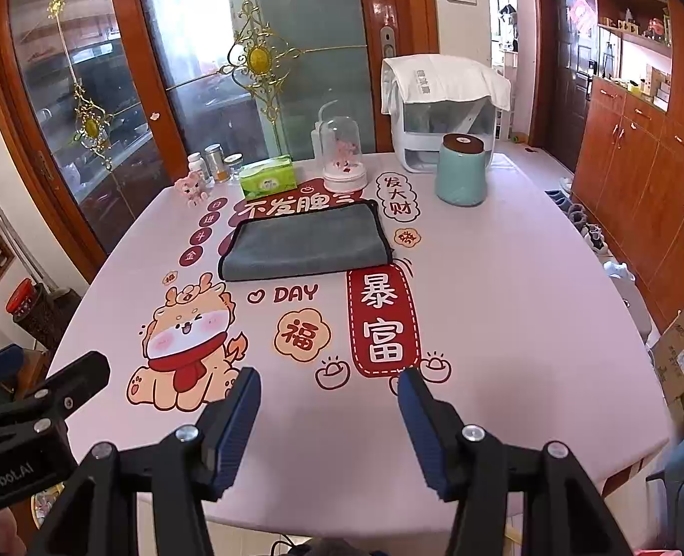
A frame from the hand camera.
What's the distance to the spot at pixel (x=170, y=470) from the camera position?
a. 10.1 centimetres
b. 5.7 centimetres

b

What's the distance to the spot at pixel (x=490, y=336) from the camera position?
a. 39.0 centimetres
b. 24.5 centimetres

a

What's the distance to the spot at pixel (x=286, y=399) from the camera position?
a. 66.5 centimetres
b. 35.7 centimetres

b

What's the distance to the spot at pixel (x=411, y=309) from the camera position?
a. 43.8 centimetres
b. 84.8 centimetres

a

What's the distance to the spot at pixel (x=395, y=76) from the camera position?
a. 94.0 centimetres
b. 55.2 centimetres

b

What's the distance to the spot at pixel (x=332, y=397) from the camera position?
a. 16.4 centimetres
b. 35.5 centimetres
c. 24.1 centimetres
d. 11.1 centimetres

b

